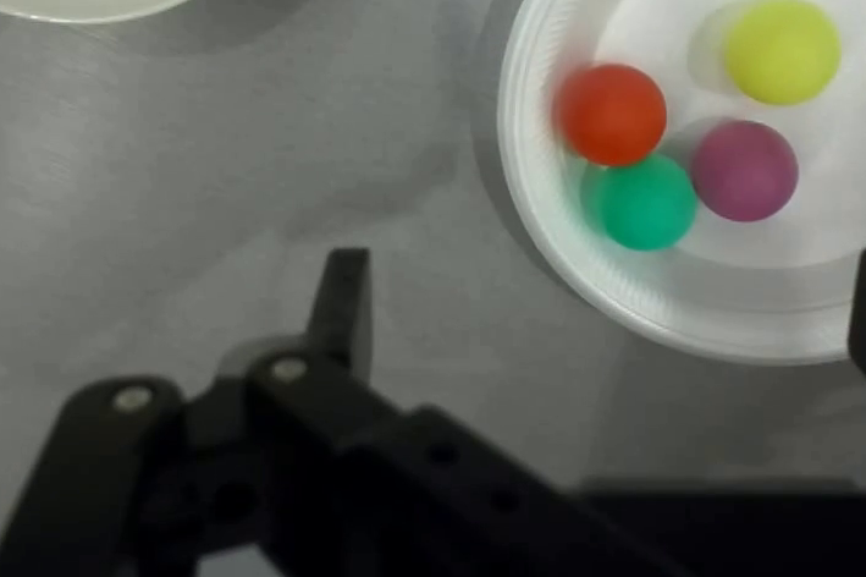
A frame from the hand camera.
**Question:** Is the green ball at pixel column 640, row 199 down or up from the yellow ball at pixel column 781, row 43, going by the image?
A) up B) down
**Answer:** B)

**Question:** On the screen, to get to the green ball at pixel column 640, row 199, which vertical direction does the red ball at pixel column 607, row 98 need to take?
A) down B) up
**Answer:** A)

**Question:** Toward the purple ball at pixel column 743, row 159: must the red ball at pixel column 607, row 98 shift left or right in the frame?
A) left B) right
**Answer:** B)

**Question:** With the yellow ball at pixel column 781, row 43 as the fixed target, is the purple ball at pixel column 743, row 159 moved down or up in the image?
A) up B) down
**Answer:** A)

